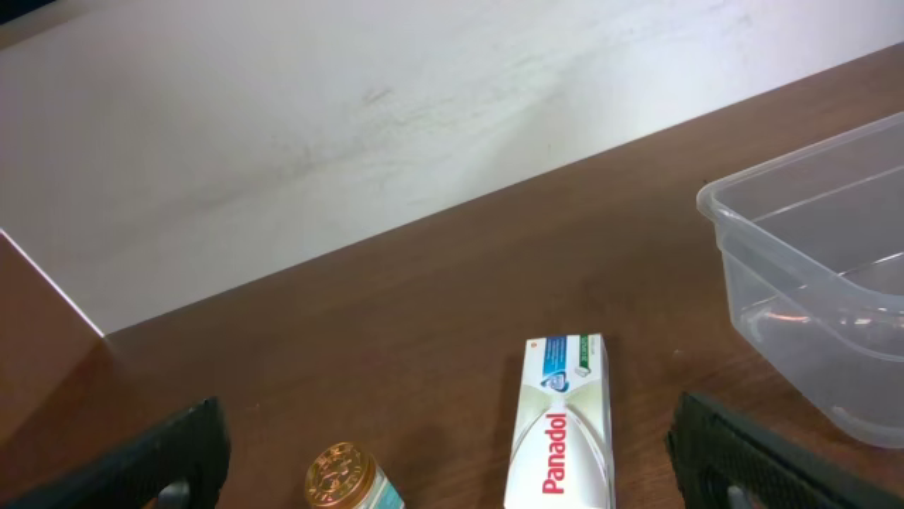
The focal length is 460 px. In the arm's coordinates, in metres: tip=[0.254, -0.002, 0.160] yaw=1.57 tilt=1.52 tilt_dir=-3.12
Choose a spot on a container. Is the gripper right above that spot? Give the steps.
Container: at (805, 212)
Where the gripper would land: below the picture
Gap right in the picture ≈ 0.194 m
Gap up in the picture ≈ 0.192 m
Picture right, in the arm's axes = (cos(yaw), sin(yaw)) = (cos(1.57), sin(1.57)) = (0.001, 1.000)
Picture up, in the arm's axes = (-sin(yaw), cos(yaw)) = (-1.000, 0.001)
Move = gap right × picture right + gap up × picture up = 0.194 × (0.001, 1.000) + 0.192 × (-1.000, 0.001) = (-0.192, 0.194) m
New position = tip + move = (0.254, -0.002) + (-0.192, 0.194) = (0.062, 0.192) m
Distance to move = √((-0.192)² + 0.194²) = 0.273 m
Lined up (within 0.02 m)? 0.273 ≥ 0.02, so no
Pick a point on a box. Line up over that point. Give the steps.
Box: at (560, 464)
Where the gripper would land: below the picture
Gap right in the picture ≈ 0.009 m
Gap up in the picture ≈ 0.086 m
Picture right, in the arm's axes = (cos(yaw), sin(yaw)) = (cos(1.57), sin(1.57)) = (0.001, 1.000)
Picture up, in the arm's axes = (-sin(yaw), cos(yaw)) = (-1.000, 0.001)
Move = gap right × picture right + gap up × picture up = 0.009 × (0.001, 1.000) + 0.086 × (-1.000, 0.001) = (-0.086, 0.009) m
New position = tip + move = (0.254, -0.002) + (-0.086, 0.009) = (0.168, 0.007) m
Distance to move = √((-0.086)² + 0.009²) = 0.086 m
Lined up already (within 0.02 m)? 0.086 ≥ 0.02, so no
